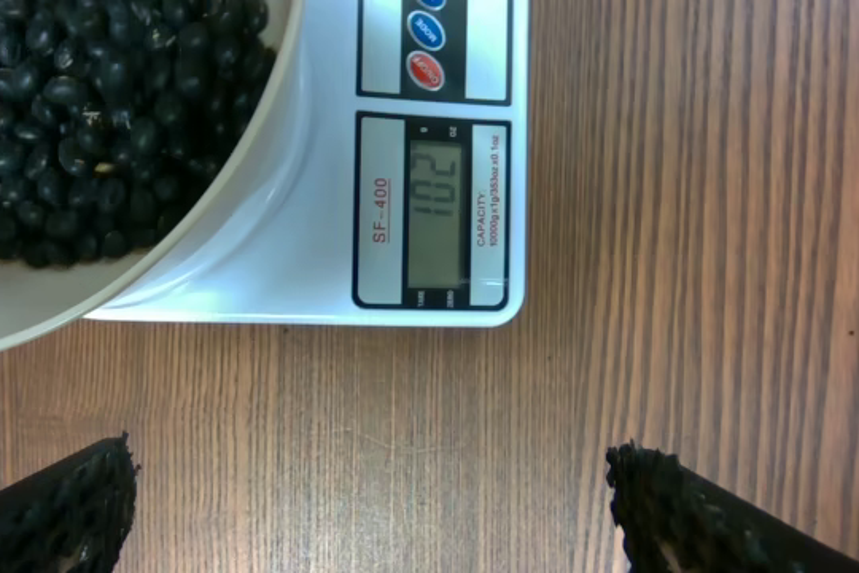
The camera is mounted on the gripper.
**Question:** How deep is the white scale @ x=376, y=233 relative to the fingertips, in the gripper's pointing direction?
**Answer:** Approximately 10 centimetres.

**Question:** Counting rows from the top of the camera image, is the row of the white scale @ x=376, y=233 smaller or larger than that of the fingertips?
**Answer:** Smaller.

